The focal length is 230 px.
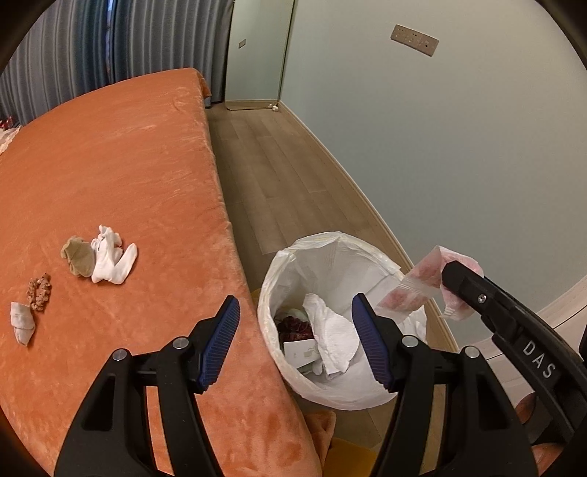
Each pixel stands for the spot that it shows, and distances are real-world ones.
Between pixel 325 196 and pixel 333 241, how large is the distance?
2.939 feet

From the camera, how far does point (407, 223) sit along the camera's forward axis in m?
0.949

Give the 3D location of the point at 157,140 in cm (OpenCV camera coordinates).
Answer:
(-35.3, -25.4, 46.8)

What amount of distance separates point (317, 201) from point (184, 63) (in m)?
1.545

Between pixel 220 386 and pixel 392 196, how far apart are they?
1.034 meters

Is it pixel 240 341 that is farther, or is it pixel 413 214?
pixel 413 214

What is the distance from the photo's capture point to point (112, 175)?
37.2cm

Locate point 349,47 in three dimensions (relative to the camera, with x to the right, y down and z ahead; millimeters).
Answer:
(310, -1070, 900)

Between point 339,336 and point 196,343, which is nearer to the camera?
point 196,343

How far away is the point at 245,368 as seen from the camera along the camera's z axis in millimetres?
243

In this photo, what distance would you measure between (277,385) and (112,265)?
0.941ft

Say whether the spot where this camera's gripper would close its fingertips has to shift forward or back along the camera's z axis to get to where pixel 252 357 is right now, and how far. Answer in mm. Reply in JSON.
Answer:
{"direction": "forward", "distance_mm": 125}

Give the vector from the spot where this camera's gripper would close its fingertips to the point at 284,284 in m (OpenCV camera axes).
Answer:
(-0.014, 0.035, 0.212)

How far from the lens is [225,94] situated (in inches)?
62.45

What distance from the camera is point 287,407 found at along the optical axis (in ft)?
0.745

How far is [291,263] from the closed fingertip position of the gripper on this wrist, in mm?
184

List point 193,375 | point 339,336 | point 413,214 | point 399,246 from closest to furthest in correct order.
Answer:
1. point 193,375
2. point 339,336
3. point 413,214
4. point 399,246

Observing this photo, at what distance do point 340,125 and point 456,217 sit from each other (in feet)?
2.760

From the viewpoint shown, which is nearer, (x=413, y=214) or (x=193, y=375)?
(x=193, y=375)

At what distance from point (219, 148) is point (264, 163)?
1.024ft

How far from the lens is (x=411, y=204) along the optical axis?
2.985 ft

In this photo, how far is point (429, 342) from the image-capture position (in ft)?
2.673

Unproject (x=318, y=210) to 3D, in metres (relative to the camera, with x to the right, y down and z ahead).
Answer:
(0.124, -0.143, 1.137)

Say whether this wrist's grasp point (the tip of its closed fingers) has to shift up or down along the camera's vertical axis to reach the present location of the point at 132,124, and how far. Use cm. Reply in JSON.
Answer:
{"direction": "up", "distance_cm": 38.8}

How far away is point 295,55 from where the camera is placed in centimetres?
136.7

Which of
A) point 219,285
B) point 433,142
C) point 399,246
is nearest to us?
point 219,285

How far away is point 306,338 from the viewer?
0.394 metres
